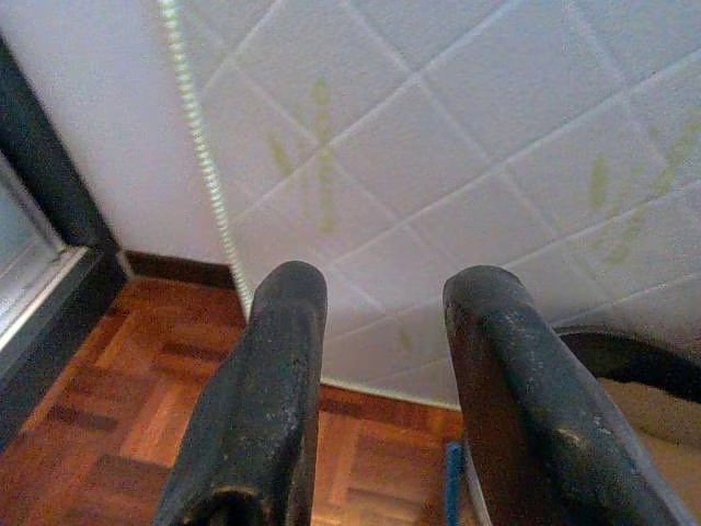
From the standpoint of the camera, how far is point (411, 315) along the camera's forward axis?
1.796 feet

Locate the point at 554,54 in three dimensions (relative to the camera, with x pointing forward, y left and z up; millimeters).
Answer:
(313, -142, 145)

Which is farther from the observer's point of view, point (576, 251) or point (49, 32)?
point (49, 32)

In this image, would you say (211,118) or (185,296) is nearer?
(211,118)

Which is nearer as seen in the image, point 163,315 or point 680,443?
point 680,443

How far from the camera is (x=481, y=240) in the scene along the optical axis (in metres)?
0.443

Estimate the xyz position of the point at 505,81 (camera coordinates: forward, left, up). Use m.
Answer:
(0.333, -0.114, 0.133)

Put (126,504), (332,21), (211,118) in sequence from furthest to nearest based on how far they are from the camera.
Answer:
(126,504) > (211,118) > (332,21)

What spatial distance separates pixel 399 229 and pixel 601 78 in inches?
8.43

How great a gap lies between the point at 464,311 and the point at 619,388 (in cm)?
47.8

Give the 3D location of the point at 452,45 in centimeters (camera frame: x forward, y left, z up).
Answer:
(32.2, -7.2, 15.5)

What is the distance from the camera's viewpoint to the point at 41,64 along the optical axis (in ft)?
1.868

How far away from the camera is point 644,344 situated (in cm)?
43.7

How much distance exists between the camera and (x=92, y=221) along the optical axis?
2.506ft

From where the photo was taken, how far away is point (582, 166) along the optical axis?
367mm

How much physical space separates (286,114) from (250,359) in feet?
1.177

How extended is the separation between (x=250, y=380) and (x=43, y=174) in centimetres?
78.6

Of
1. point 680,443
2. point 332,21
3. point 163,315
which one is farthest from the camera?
point 163,315

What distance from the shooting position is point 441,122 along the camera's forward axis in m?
0.365

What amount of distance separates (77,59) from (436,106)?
1.535 feet

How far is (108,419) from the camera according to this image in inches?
26.91

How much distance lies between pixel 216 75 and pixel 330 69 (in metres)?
0.102

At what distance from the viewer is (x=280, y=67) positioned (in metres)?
0.362
